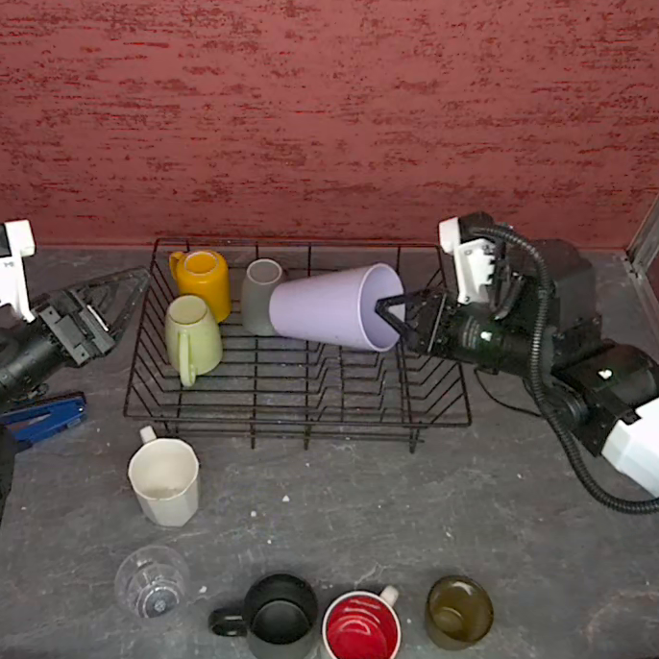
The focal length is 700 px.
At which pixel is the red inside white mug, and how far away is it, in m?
(363, 628), 0.820 m
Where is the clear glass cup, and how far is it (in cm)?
(152, 579), 86.2 cm
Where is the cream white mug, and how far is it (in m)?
(163, 473), 0.902 m
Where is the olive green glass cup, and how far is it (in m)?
(460, 614), 0.841 m
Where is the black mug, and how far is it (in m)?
(278, 614), 0.834 m
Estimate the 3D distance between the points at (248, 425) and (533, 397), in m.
0.529
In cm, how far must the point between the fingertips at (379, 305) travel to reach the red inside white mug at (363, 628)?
38.6
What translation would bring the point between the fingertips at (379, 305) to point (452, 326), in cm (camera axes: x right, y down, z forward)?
5.7, 2.1, -8.8
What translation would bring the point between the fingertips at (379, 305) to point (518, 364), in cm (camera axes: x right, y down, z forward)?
10.4, 5.4, -13.0
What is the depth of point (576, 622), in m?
0.846
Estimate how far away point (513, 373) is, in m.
0.628
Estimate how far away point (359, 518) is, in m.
0.928
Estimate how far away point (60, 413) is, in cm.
99.1
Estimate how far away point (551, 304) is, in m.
0.565
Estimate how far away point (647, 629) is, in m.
0.838
